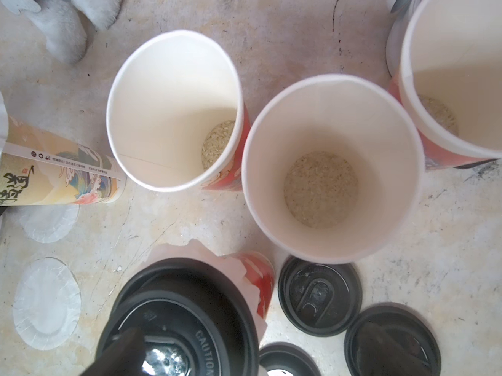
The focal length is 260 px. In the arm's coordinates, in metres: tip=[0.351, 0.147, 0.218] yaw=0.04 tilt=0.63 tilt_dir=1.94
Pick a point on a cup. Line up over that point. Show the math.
Cup: at (371, 119)
Spot straight below the gripper: (289, 277)
Error right in the image ≈ 0.056 m
Error up in the image ≈ 0.097 m
Image right, in the arm's axes = (cos(yaw), sin(yaw)) = (cos(0.04), sin(0.04)) = (0.999, 0.040)
Image up, in the arm's axes = (-sin(yaw), cos(yaw)) = (-0.040, 0.999)
Move = error right * image right + error up * image up = 0.056 * (0.999, 0.040) + 0.097 * (-0.040, 0.999) = (0.052, 0.099) m
New position = tip + move = (0.351, 0.147) + (0.052, 0.099) = (0.403, 0.246) m
Distance to move = sqrt(0.052^2 + 0.099^2) = 0.112 m
Lined up already (within 0.02 m)? 0.112 >= 0.02, so no
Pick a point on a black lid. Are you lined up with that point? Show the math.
Black lid: at (320, 290)
Spot straight below the gripper: (289, 277)
Error right in the image ≈ 0.033 m
Error up in the image ≈ -0.012 m
Image right, in the arm's axes = (cos(yaw), sin(yaw)) = (cos(0.04), sin(0.04)) = (0.999, 0.040)
Image up, in the arm's axes = (-sin(yaw), cos(yaw)) = (-0.040, 0.999)
Move = error right * image right + error up * image up = 0.033 * (0.999, 0.040) + (-0.012) * (-0.040, 0.999) = (0.033, -0.011) m
New position = tip + move = (0.351, 0.147) + (0.033, -0.011) = (0.384, 0.136) m
Distance to move = sqrt(0.033^2 + (-0.011)^2) = 0.035 m
Lined up (within 0.02 m)? 0.035 >= 0.02, so no
